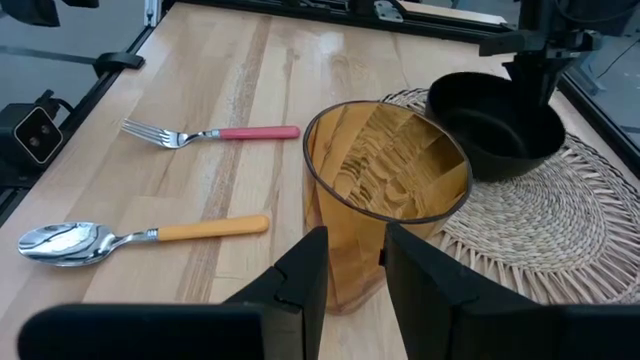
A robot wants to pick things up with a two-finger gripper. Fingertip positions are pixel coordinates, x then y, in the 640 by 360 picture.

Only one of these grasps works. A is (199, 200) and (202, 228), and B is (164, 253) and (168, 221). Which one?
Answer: B

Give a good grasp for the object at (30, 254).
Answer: [[160, 254], [161, 222]]

